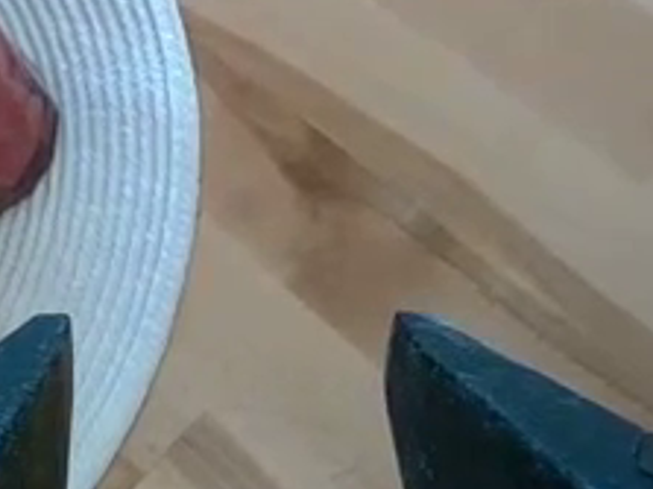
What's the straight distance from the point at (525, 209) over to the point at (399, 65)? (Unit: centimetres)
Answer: 6.0 centimetres
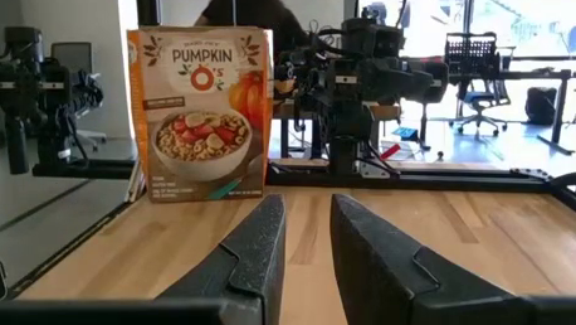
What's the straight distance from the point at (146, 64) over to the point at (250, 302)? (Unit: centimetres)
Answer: 63.8 centimetres
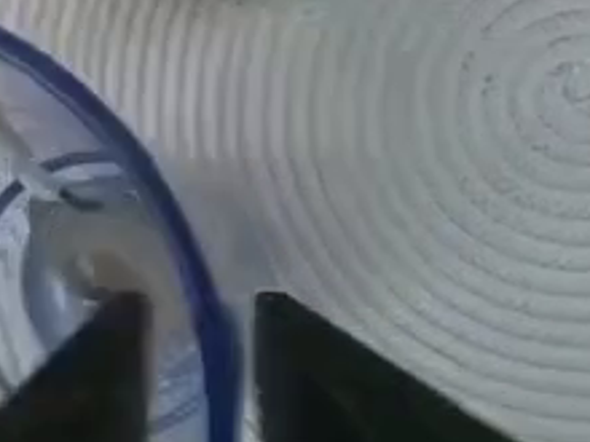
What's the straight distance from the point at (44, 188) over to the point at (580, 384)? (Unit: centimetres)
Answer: 14.1 centimetres
